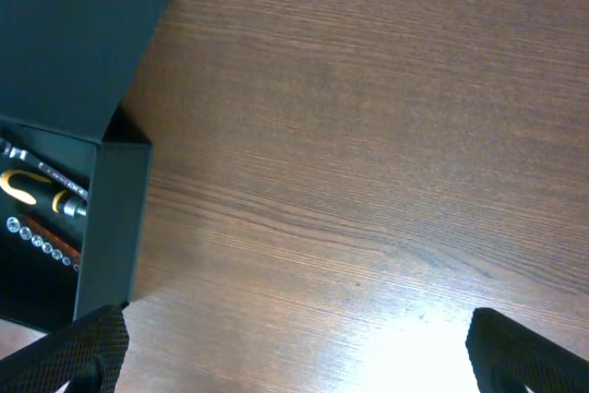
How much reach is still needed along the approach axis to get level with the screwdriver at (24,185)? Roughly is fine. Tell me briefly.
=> Still 0.25 m.
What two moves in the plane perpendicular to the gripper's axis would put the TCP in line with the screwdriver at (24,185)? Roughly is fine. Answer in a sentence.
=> The gripper should go 0.28 m left and 0.07 m down.
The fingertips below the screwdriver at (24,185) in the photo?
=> Yes.
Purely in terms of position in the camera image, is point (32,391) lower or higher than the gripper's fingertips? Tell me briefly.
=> Point (32,391) is lower in the camera image.
